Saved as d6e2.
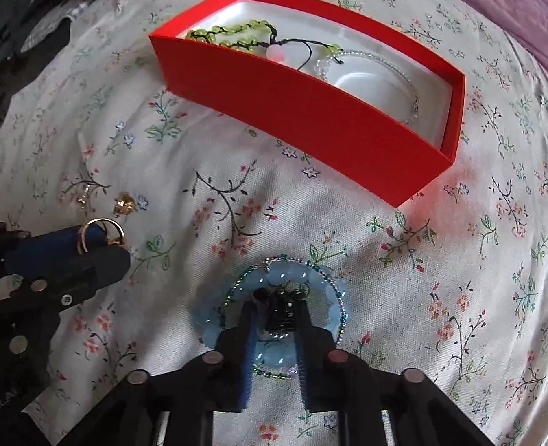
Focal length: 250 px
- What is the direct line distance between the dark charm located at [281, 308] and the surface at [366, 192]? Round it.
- around 3 inches
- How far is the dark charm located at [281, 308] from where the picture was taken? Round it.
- around 5 inches
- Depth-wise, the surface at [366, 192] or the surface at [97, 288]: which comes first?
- the surface at [97, 288]
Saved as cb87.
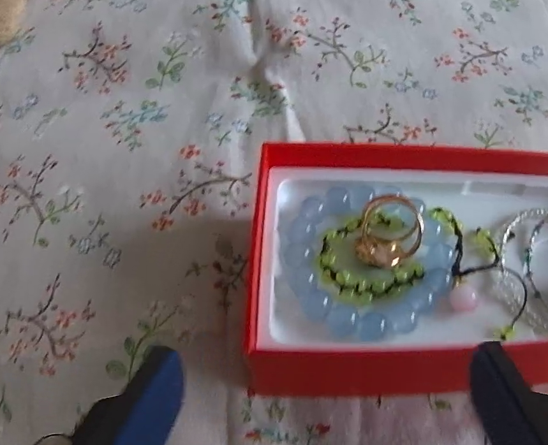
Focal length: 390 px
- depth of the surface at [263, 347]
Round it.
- around 6 inches
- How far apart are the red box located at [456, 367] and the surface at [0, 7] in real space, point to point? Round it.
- around 16 inches
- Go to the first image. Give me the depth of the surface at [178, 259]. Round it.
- around 5 inches
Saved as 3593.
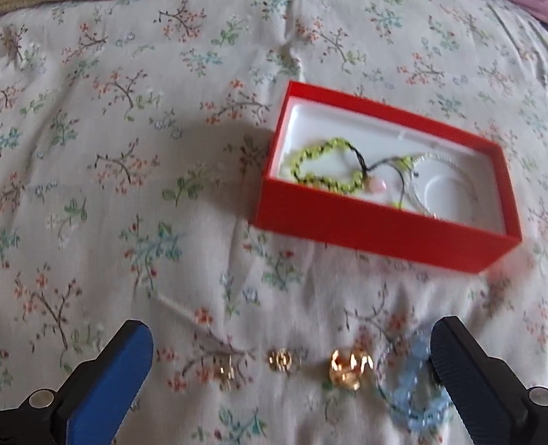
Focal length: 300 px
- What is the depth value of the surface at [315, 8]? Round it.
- around 13 inches
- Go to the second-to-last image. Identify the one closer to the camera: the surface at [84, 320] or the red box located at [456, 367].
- the red box located at [456, 367]
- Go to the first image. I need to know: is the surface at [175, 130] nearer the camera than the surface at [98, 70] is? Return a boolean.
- true
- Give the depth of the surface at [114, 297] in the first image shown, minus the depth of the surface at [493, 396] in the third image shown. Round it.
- 2 inches
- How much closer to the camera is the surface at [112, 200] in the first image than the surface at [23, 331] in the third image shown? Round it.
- 2 inches
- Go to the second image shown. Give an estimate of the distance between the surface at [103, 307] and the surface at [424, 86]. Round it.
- around 9 inches
